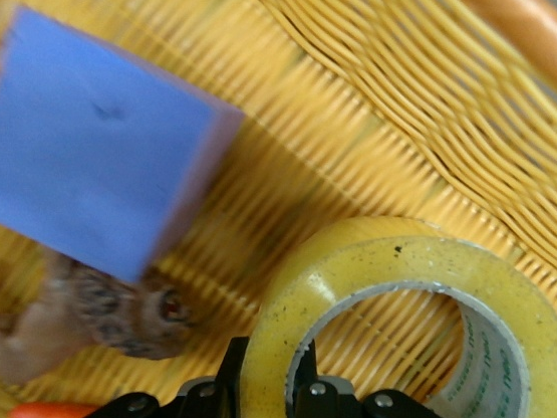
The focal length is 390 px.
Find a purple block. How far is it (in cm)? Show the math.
Position in the image: (100, 150)
Edges: (47, 245), (134, 57)
Apparent size = √((134 − 47)² + (245 − 57)²) = 207 px
Real size ≈ 6.3 cm
Depth = focal length × real size ÷ apparent size = 390 × 6.3 ÷ 207 = 11.9 cm
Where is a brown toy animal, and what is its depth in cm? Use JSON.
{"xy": [85, 307], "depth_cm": 15.4}
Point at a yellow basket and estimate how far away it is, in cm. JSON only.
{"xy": [442, 99], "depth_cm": 13.7}
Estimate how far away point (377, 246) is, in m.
0.123
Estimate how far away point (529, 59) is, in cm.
10.6
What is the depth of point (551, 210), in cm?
14.5
